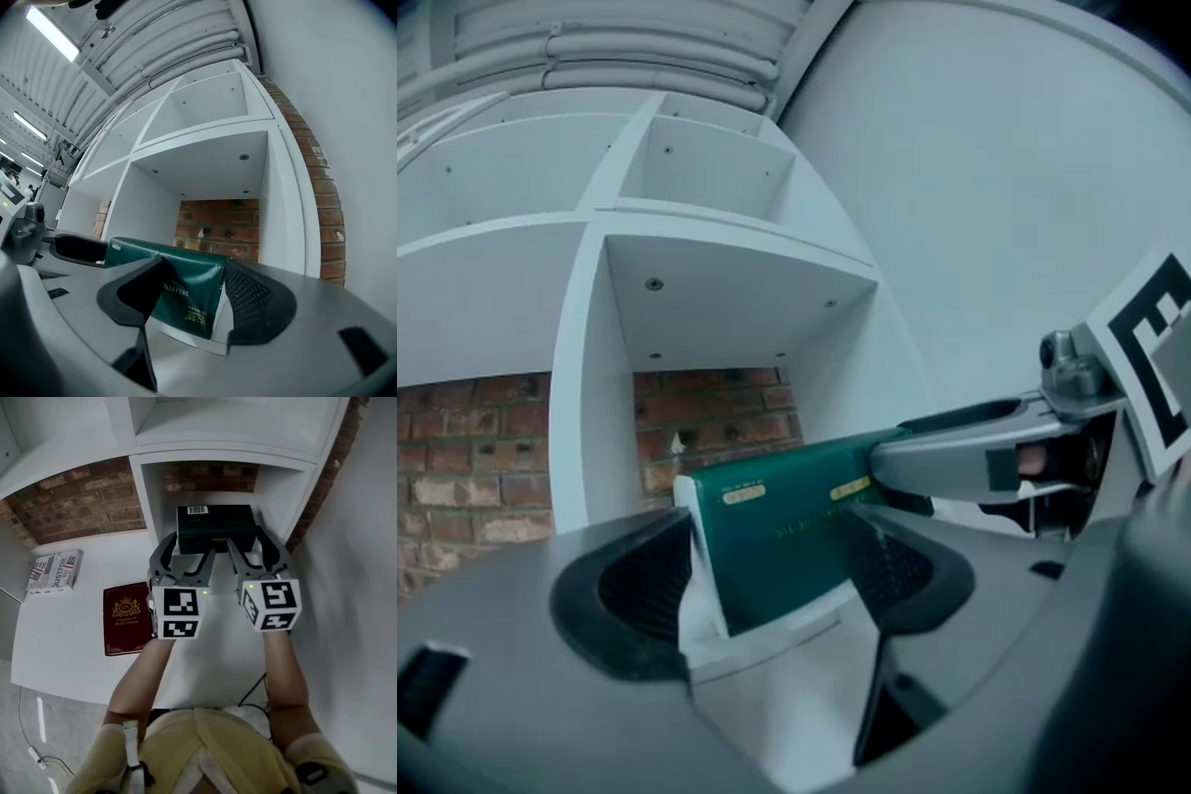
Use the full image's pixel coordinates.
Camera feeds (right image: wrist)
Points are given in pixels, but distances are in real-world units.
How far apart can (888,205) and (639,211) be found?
0.69m

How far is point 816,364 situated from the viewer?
34.5 cm

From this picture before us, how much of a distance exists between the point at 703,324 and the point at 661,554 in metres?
0.23

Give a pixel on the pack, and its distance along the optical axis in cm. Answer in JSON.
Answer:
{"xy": [780, 529], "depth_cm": 8.4}

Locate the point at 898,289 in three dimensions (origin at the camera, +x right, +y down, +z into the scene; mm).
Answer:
(279, -282, 567)

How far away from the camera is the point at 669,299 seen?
0.18 metres

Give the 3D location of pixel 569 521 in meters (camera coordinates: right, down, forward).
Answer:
(-0.088, 0.051, 0.062)

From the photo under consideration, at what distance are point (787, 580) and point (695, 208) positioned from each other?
9.64 inches

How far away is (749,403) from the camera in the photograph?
1.481ft

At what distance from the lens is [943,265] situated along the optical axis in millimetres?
457

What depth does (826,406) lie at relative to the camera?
333mm

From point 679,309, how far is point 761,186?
1.214ft

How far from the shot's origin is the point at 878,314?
24.8 cm

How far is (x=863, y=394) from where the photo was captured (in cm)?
27.7

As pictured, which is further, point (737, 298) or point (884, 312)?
point (884, 312)

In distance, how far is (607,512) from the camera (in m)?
0.10

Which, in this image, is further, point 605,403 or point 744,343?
point 744,343

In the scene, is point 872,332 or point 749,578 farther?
point 872,332
